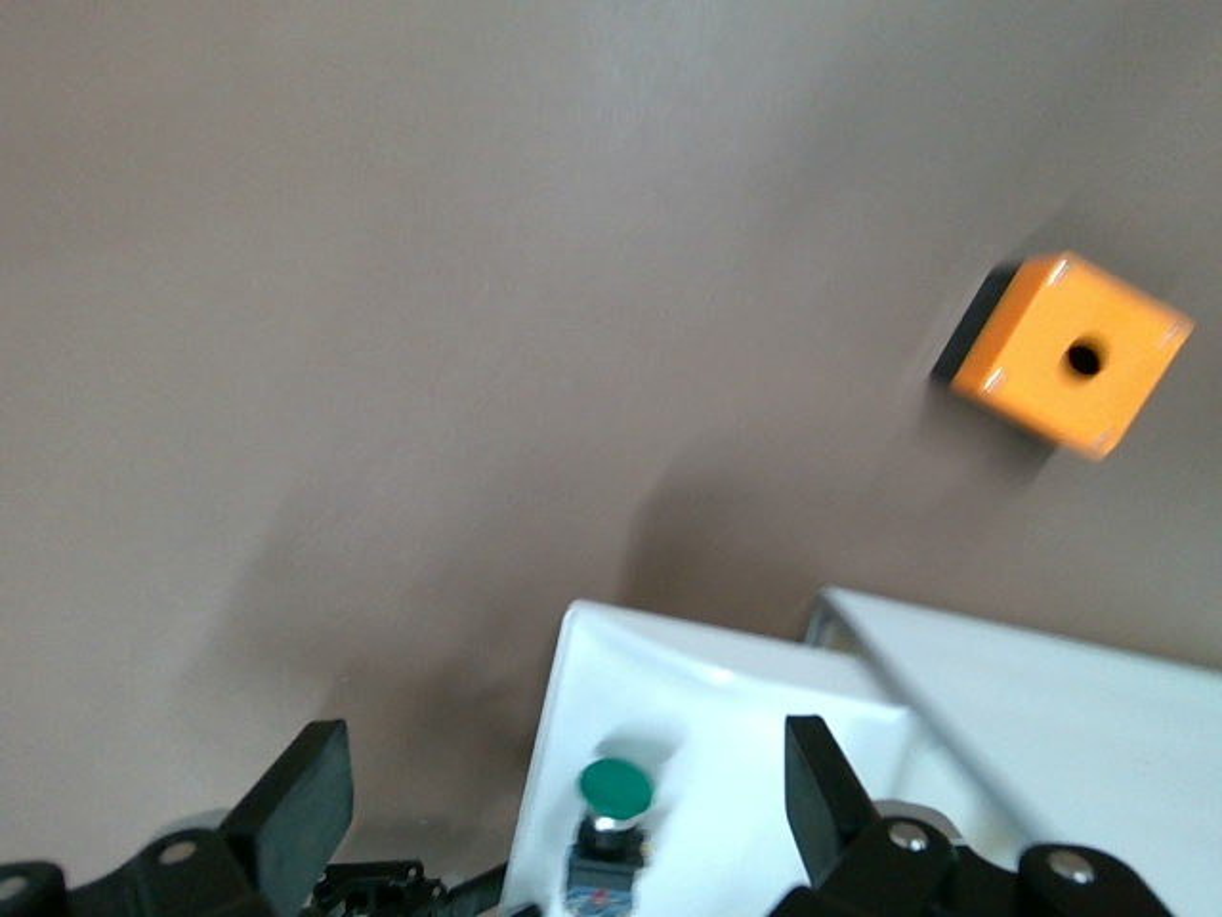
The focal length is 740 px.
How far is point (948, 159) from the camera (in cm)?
40.0
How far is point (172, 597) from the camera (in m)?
0.446
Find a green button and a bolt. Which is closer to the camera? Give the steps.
Green button: pixel (617, 791), depth: about 35.9 cm
Bolt: pixel (1066, 864), depth: about 9.5 cm
Compare the depths: 9.5 < 35.9
Answer: bolt
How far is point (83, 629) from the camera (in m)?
0.450
